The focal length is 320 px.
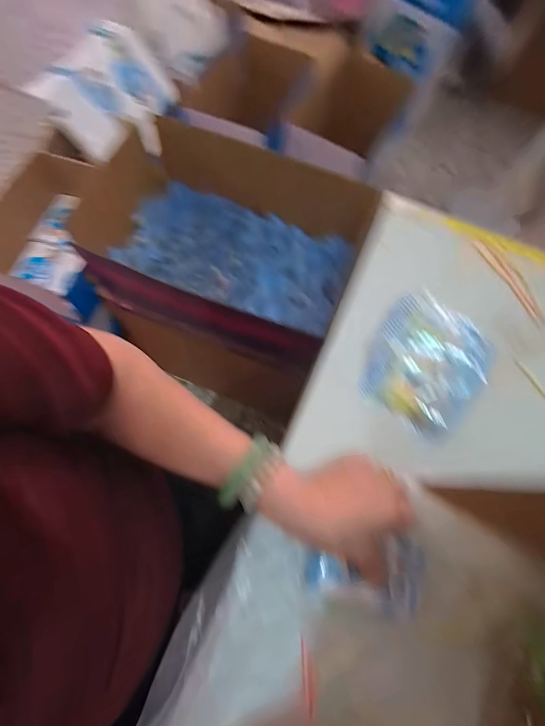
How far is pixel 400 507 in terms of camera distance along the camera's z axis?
295 mm

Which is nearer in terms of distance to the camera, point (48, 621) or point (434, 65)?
point (48, 621)

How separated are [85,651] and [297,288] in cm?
56.1

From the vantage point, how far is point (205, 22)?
0.960m

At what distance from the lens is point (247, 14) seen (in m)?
1.216

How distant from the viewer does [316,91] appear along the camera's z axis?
88.6 centimetres

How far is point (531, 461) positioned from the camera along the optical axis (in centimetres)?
40.6

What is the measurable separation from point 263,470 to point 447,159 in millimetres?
1941

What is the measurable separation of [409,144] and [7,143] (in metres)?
1.698

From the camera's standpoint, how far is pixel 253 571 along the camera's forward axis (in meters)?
0.304

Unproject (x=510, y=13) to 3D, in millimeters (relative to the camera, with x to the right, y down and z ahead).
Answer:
(1038, -1526, 1682)

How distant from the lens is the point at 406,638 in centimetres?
30.3

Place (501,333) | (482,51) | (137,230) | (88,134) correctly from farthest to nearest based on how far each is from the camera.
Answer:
(482,51) > (88,134) > (137,230) > (501,333)

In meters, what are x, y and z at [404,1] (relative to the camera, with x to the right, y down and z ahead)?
(0.438, -1.221, 1.275)

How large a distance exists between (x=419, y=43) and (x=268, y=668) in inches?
70.24

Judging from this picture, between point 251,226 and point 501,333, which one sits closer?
point 501,333

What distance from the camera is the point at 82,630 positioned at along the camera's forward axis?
21.8 centimetres

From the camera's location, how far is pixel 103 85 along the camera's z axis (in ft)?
2.530

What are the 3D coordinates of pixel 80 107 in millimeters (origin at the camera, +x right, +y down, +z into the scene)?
(-431, -559, 745)

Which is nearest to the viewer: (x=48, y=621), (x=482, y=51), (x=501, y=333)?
(x=48, y=621)

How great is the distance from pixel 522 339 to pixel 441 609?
1.127ft

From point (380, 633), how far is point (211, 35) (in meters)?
1.346

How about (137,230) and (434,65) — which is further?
(434,65)
